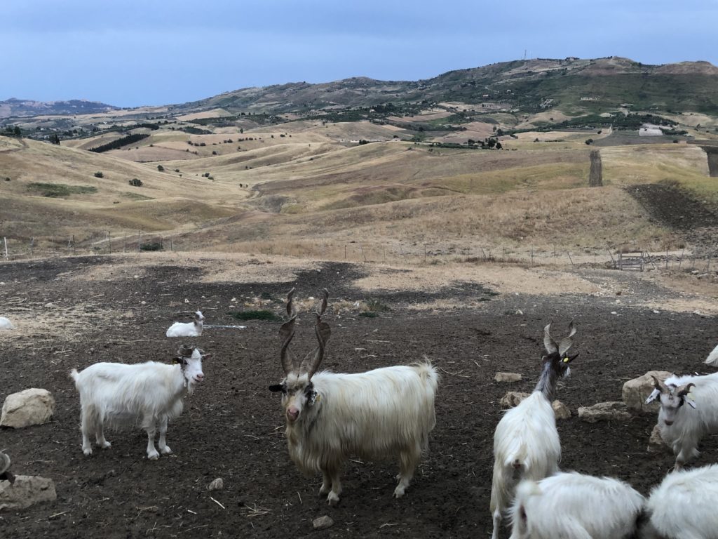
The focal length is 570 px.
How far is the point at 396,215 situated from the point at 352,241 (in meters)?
8.80

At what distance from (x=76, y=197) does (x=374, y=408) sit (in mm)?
59599

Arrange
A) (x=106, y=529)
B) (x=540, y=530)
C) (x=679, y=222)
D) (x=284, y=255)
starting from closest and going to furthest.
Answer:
(x=540, y=530) < (x=106, y=529) < (x=284, y=255) < (x=679, y=222)

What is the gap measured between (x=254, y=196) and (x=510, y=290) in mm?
54230

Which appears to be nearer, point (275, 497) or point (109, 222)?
point (275, 497)

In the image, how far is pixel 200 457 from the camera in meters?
7.70

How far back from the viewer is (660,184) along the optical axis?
46.8 m

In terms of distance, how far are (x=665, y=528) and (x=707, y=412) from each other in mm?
2972

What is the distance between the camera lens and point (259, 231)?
1753 inches

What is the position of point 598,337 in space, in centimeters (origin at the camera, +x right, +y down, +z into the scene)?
(569, 161, 1359)

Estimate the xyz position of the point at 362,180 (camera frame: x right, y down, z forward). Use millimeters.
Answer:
(416, -11700, 75438)

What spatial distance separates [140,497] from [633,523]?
5220 millimetres

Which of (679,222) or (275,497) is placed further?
(679,222)

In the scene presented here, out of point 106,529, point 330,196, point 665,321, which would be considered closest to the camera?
point 106,529

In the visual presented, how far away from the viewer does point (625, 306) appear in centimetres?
1967

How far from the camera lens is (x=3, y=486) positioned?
254 inches

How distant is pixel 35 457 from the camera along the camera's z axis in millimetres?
7660

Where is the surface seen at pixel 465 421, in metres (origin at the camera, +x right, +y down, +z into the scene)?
(1.59, 2.27, 8.56)

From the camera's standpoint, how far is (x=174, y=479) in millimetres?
7113

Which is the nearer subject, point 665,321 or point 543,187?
point 665,321

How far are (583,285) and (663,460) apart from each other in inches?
712

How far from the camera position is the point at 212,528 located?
6047 millimetres

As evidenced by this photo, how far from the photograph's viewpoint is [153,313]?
55.5 ft
